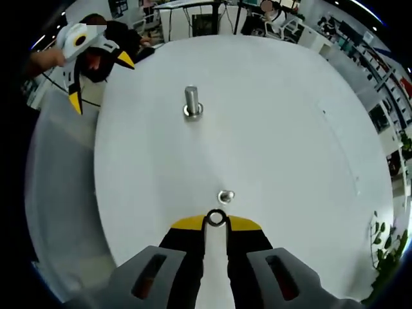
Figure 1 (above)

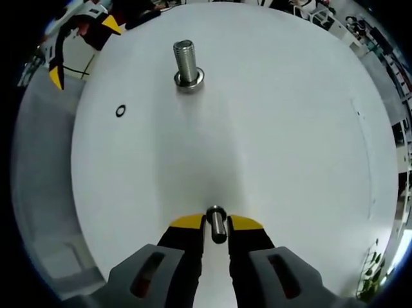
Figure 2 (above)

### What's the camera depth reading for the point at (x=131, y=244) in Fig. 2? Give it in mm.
124

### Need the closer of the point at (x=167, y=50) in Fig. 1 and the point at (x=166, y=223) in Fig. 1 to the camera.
point at (x=166, y=223) in Fig. 1

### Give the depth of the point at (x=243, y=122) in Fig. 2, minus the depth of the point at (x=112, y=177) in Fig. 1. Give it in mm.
-52

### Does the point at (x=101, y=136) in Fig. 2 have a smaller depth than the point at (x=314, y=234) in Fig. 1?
yes

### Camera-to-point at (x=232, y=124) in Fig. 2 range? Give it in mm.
148

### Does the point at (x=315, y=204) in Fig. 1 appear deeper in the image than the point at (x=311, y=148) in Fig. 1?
no

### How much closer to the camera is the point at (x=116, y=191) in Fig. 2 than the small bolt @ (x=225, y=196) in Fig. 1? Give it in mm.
63

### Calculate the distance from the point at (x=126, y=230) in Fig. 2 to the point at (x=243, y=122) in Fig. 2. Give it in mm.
192

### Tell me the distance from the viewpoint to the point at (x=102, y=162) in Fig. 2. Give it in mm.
140

